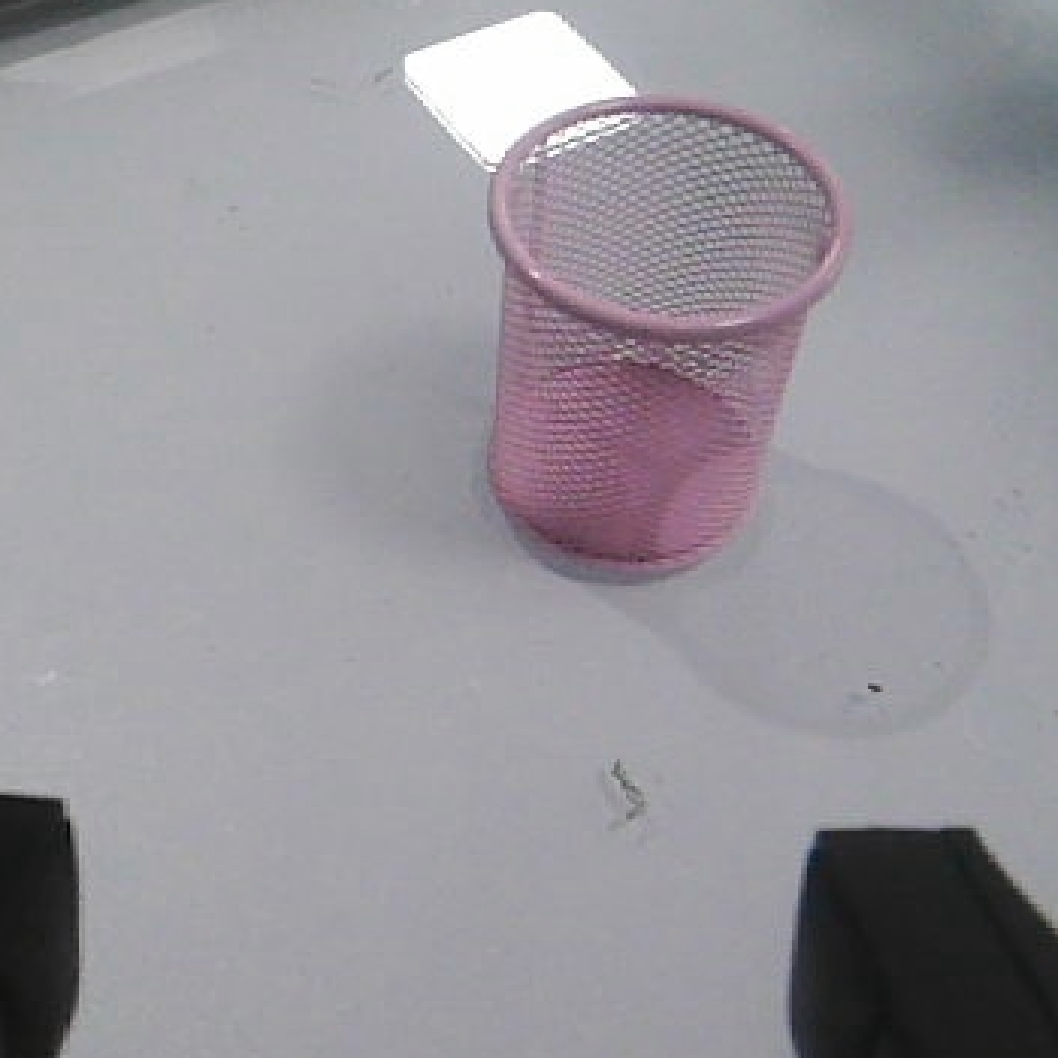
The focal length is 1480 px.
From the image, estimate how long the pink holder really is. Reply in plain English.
The true length of the pink holder, not its pixel size, is 126 mm.
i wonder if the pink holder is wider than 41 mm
yes
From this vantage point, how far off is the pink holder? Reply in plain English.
The photo places the pink holder at a depth of 411 mm.
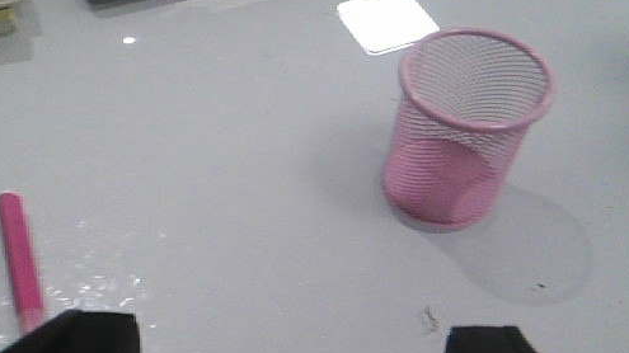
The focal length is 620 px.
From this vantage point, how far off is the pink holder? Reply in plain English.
The photo places the pink holder at a depth of 403 mm.
